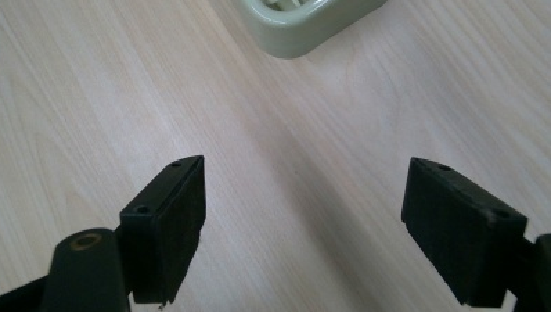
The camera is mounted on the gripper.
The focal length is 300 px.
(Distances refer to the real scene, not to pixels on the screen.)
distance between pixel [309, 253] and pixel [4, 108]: 20.7cm.
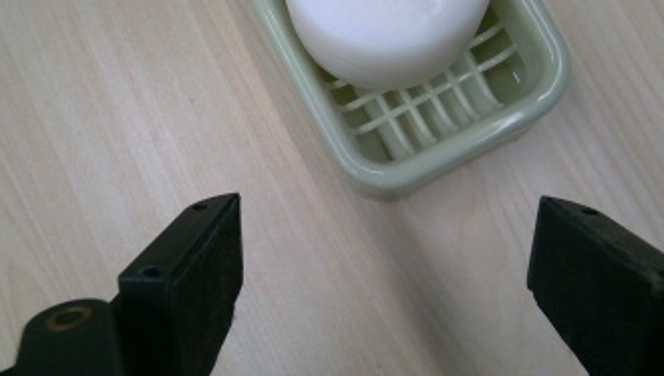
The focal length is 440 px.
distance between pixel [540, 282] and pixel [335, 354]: 10.0cm.
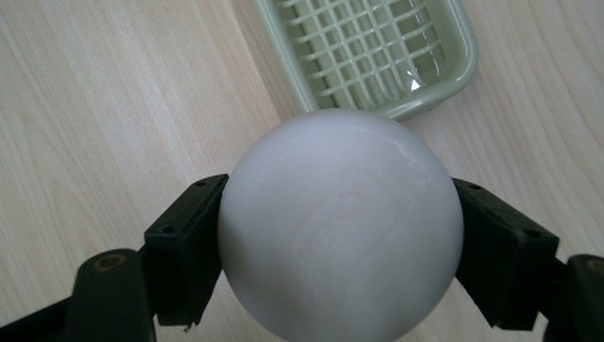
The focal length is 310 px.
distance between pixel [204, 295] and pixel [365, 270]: 4.0cm.
